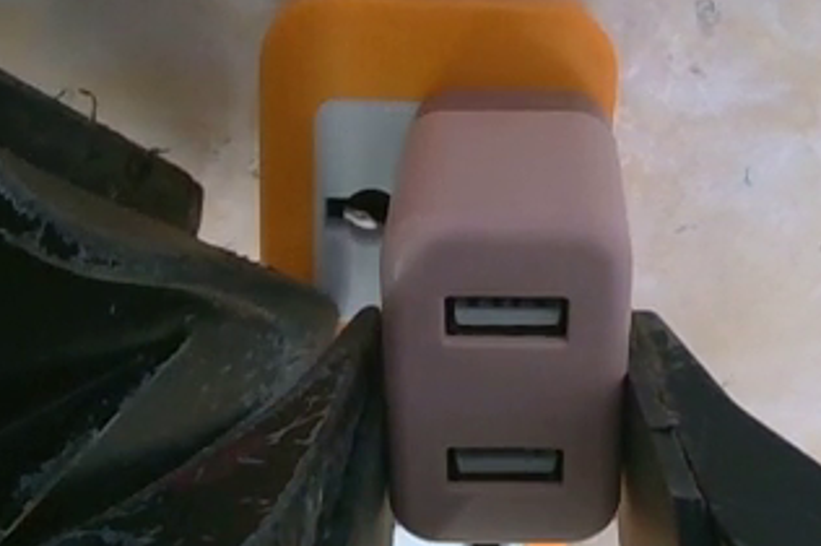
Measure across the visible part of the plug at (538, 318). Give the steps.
Actual size ≈ 2.4 cm
Edges: (385, 318), (627, 318)
Apparent size = 627 - 385 = 242 px
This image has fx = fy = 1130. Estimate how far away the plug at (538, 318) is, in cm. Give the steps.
Depth = focal length × actual size / apparent size = 1130 × 2.4 / 242 = 11.2 cm
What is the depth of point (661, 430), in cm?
9.9
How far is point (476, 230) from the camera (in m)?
0.111
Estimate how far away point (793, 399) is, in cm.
21.5
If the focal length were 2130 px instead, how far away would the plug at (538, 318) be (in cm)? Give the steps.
Depth = focal length × actual size / apparent size = 2130 × 2.4 / 242 = 21.1 cm
